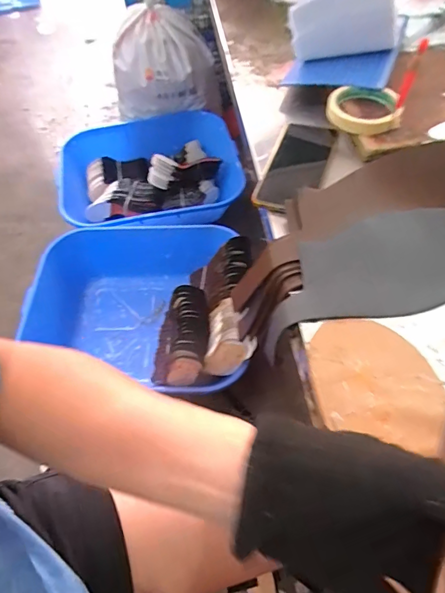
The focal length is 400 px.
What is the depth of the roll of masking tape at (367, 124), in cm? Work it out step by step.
Edge pixels: (325, 109), (402, 112)
Actual size ≈ 10.3 cm
Size in the image = sqrt((402 - 325)^2 + (112 - 109)^2) = 77 px
Depth = focal length * actual size / size in the image = 400 * 10.3 / 77 = 53.5 cm
